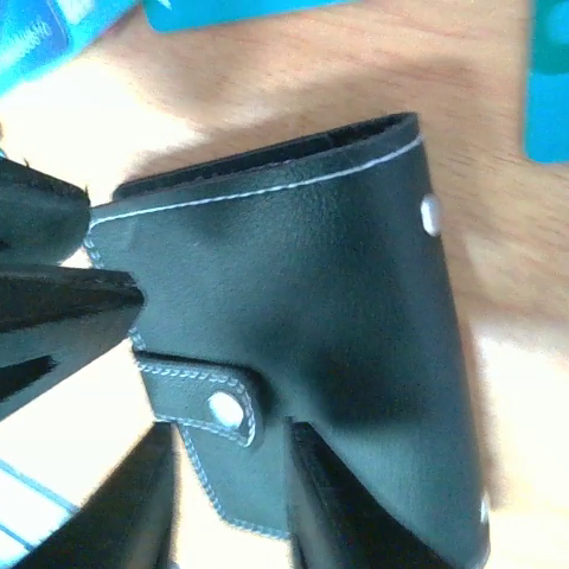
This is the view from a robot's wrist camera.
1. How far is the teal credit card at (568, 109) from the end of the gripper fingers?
About 8 centimeters.
